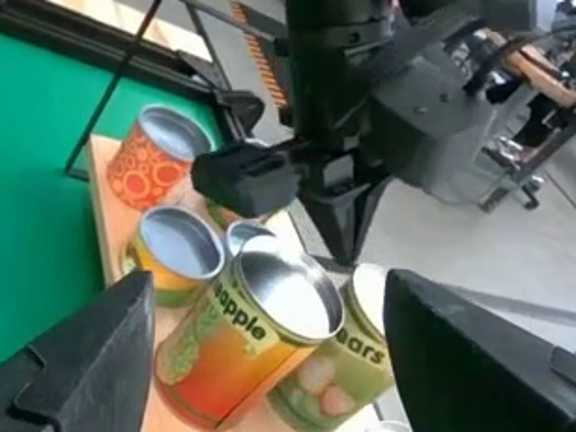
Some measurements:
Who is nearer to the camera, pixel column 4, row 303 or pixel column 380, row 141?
Pixel column 380, row 141.
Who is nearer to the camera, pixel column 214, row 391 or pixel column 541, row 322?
Pixel column 214, row 391.
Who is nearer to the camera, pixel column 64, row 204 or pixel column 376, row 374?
Pixel column 376, row 374.
